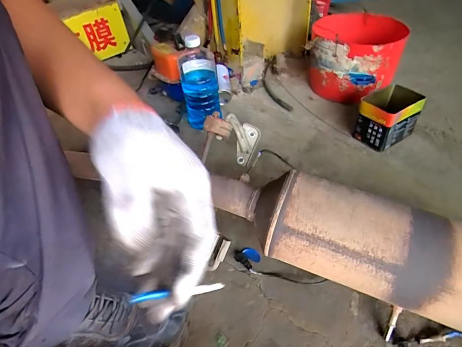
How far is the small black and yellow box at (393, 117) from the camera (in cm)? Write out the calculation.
Endpoints: (400, 85), (371, 148)
Actual size ≈ 17.6 cm
Apparent size = √((400 − 371)² + (148 − 85)²) = 69 px
Focal length ≈ 310 px
Distance = focal length × actual size ÷ apparent size = 310 × 17.6 ÷ 69 = 79.1 cm
